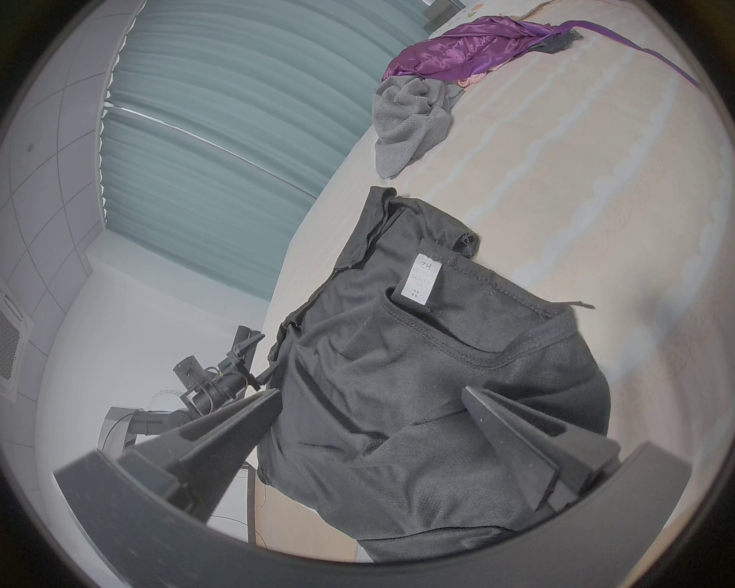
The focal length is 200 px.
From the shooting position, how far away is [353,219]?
0.422m

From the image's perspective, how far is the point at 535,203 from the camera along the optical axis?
0.374 feet

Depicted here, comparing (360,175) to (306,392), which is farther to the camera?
(360,175)

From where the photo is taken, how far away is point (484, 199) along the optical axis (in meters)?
0.156

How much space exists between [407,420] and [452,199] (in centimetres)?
21.4

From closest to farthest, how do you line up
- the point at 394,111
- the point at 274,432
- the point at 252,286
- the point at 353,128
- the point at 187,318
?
the point at 394,111
the point at 274,432
the point at 353,128
the point at 187,318
the point at 252,286

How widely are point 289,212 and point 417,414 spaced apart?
1887 millimetres

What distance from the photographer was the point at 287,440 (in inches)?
10.89

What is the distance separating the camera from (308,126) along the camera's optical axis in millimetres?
1129

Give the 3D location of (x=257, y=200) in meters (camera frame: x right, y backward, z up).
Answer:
(-0.973, -1.526, 0.824)

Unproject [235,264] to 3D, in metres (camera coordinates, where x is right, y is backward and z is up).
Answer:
(-1.535, -2.033, 0.341)

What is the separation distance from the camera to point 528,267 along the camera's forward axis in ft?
0.360

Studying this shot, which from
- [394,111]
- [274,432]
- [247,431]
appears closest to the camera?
[247,431]

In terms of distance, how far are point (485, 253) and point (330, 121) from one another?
5.175 feet

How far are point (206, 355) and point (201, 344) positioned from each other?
0.144m

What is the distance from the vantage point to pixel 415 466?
0.354ft

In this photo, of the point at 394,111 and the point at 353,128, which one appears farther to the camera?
the point at 353,128

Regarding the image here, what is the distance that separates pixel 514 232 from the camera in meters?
0.124

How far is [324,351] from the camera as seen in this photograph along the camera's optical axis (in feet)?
0.927

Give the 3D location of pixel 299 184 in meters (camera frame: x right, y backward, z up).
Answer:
(-0.562, -1.469, 0.904)

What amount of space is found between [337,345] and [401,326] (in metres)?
0.129

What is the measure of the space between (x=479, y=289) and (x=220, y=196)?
82.87 inches

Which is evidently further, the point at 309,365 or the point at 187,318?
the point at 187,318
